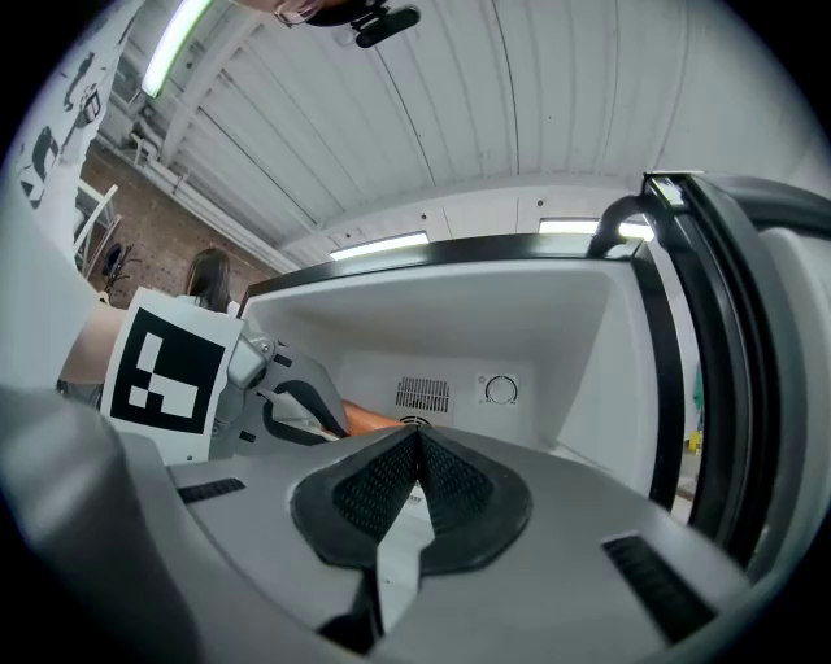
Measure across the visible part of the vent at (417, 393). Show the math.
Actual size ≈ 8.9 cm
Opposite edges: (396, 391), (449, 397)
Apparent size = sqrt((449 - 396)^2 + (397 - 391)^2) = 53 px
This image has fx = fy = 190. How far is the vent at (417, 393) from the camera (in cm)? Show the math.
Distance from the camera = focal length * actual size / apparent size = 190 * 8.9 / 53 = 31.9 cm
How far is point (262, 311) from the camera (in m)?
0.212
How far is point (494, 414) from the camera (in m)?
0.261
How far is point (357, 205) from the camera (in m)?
1.835
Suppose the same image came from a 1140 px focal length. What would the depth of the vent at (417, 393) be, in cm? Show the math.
Distance from the camera = focal length * actual size / apparent size = 1140 * 8.9 / 53 = 191.4 cm
